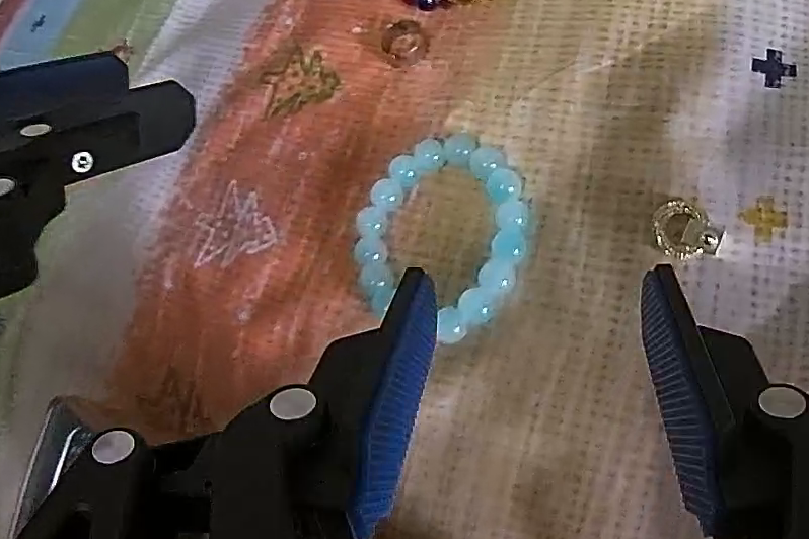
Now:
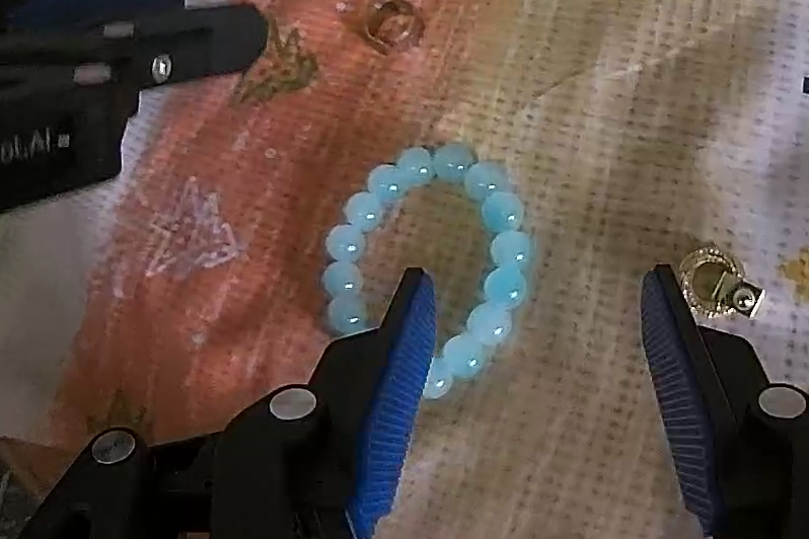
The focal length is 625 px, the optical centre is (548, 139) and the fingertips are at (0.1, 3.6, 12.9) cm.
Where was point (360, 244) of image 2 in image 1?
[384, 223]
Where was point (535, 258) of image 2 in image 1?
[533, 222]
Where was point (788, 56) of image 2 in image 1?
[737, 42]
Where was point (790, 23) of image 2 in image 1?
[738, 15]
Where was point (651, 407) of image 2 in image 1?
[641, 355]
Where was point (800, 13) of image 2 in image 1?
[746, 6]
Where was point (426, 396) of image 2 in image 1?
[446, 342]
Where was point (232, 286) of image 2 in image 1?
[273, 267]
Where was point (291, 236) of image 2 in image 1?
[324, 222]
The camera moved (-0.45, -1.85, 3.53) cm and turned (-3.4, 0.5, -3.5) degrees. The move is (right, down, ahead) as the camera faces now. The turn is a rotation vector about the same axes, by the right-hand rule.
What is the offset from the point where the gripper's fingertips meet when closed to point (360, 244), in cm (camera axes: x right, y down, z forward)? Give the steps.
Match in image 1: (384, 223)
Lens distortion: small
Without the rotation = (384, 223) rotated by (3.4, -0.5, 3.5) degrees = (375, 175)
Disparity in y = 175 - 244 = -69 px
Pixels from centre = 175 - 139 = 36 px
Depth = (focal length × move down - pixels from centre × move ahead) / disparity = (625 × (-1.85) - 36 × 3.53) / (-69) = (-1156.25 - 127.08) / (-69) = -1283.33 / (-69) = 18.6 cm
Right of the camera ≈ -5.9 cm
Down from the camera ≈ 3.3 cm
From the fingertips = (right, down, depth) - fingertips = (-5.9, 3.3, 18.6) - (0.1, 3.6, 12.9) = (-6.0, -0.3, 5.7) cm
Would the fingertips close on that exact spot? no
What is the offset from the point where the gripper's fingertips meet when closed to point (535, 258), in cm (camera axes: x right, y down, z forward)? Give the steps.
Match in image 1: (533, 222)
Lens distortion: small
Without the rotation = (533, 222) rotated by (3.4, -0.5, 3.5) degrees = (524, 183)
Disparity in y = 183 - 258 = -75 px
Pixels from centre = 183 - 139 = 44 px
Depth = (focal length × move down - pixels from centre × move ahead) / disparity = (625 × (-1.85) - 44 × 3.53) / (-75) = (-1156.25 - 155.32) / (-75) = -1311.57 / (-75) = 17.5 cm
Right of the camera = (x - centre x) × depth / focal length = (535 - 548) × 17.5 / 625 = -0.4 cm
Down from the camera = (y - centre y) × depth / focal length = (258 - 139) × 17.5 / 625 = 3.3 cm
From the fingertips = (right, down, depth) - fingertips = (-0.4, 3.3, 17.5) - (0.1, 3.6, 12.9) = (-0.5, -0.3, 4.6) cm
Would the fingertips close on that exact spot? no
